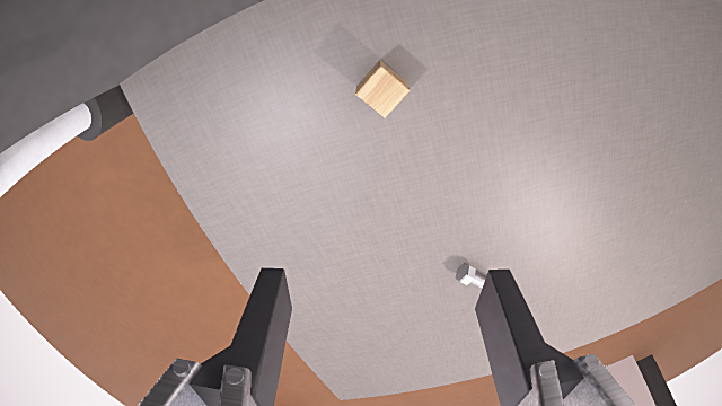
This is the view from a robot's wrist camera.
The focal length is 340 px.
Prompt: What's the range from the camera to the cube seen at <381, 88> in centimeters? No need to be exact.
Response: 36

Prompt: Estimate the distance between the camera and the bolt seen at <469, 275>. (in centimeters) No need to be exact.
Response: 53

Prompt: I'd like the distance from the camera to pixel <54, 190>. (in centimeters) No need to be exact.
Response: 139

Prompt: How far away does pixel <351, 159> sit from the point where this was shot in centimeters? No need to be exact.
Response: 46

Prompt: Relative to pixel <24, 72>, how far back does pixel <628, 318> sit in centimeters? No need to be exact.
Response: 58

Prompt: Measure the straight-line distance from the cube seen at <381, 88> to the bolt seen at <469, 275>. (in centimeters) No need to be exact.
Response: 34

